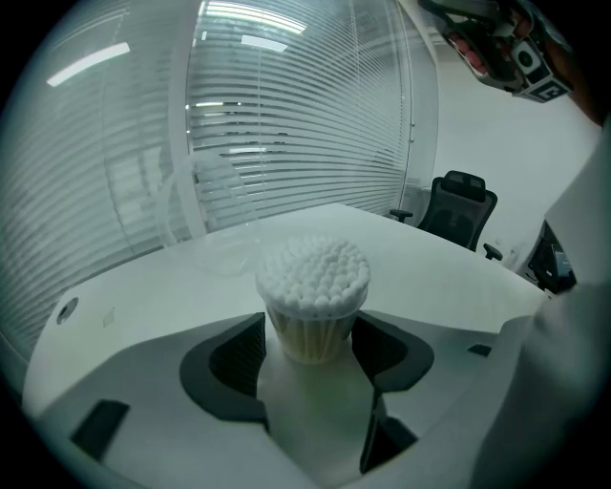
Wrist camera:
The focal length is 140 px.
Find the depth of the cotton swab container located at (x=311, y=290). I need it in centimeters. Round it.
It's about 5 centimeters away.
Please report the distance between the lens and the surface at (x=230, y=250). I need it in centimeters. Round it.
22 centimeters or so.
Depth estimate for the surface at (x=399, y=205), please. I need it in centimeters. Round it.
I'd say 85 centimeters.
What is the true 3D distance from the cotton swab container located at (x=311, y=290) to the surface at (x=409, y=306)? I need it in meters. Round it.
About 0.13 meters apart.
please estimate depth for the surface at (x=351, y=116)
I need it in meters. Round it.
Somewhere near 0.38 meters.
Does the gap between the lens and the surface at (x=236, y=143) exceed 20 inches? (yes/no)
No.
